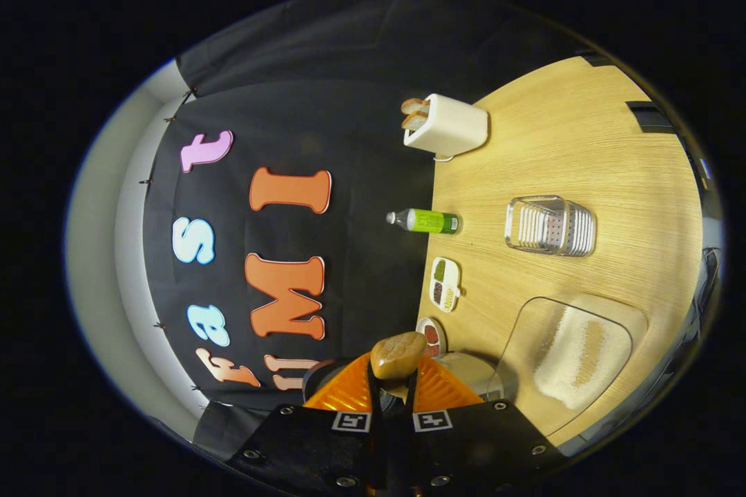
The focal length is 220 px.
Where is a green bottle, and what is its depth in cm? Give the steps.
Location: (416, 219)
Opposite edges: (386, 216), (459, 225)
Size in pixels = √((459 − 386)² + (225 − 216)²) = 74 px
Physical size ≈ 19.9 cm
Distance from the camera = focal length × physical size ÷ size in pixels = 220 × 19.9 ÷ 74 = 59.2 cm
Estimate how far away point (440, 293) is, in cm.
67.6
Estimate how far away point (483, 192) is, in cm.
49.0
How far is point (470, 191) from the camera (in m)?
0.551
